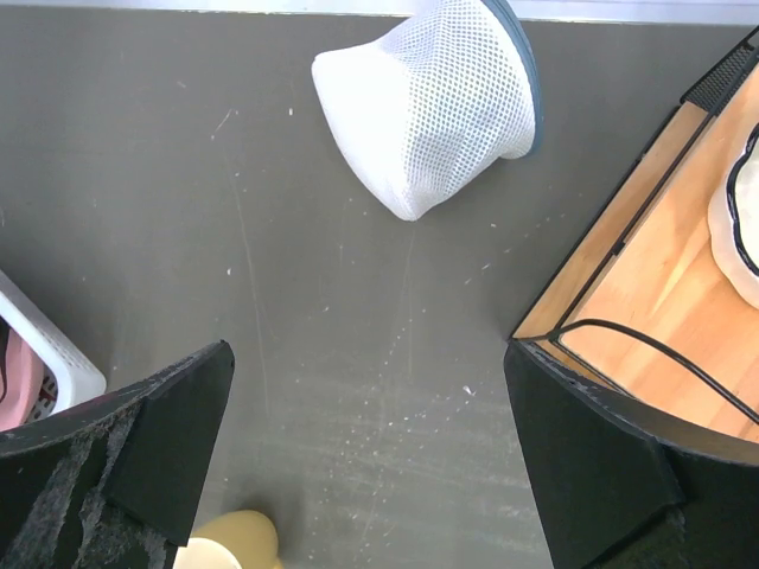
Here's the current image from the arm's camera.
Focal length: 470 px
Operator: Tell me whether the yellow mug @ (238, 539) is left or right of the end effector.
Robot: Left.
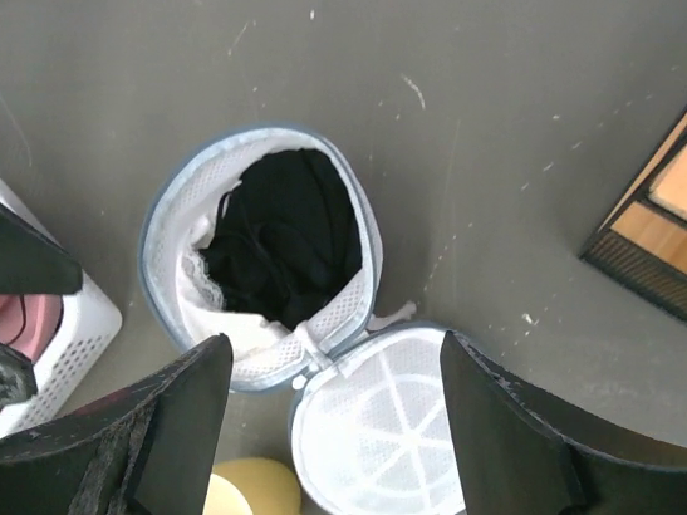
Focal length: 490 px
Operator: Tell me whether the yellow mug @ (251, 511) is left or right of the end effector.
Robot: Left.
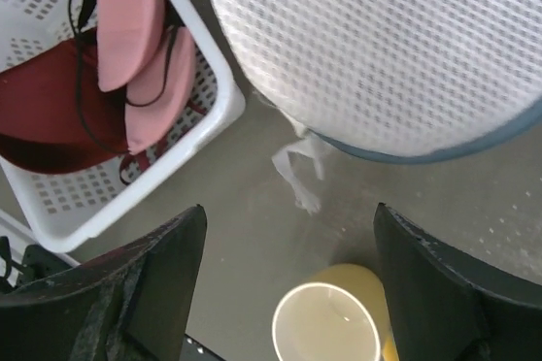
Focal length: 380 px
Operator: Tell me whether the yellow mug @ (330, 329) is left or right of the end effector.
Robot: Right.
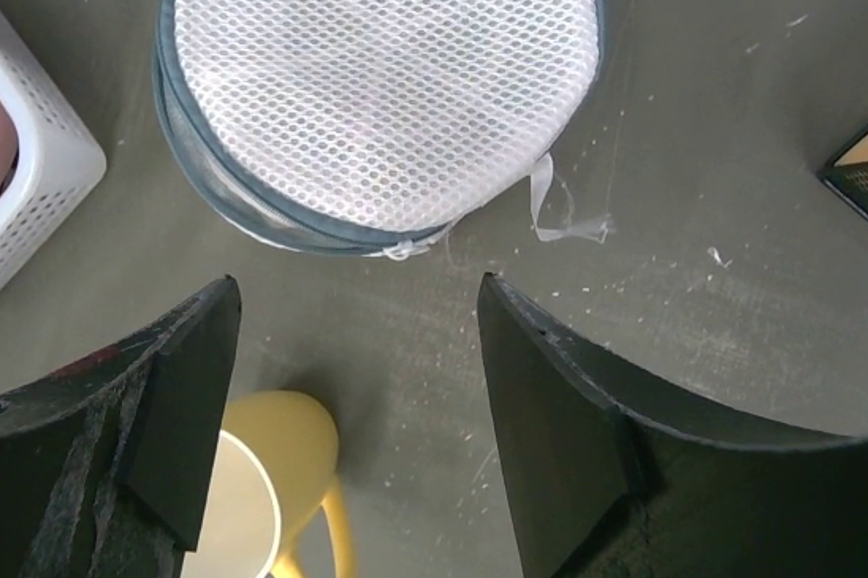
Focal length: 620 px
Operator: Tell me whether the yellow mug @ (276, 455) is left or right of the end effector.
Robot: Left.
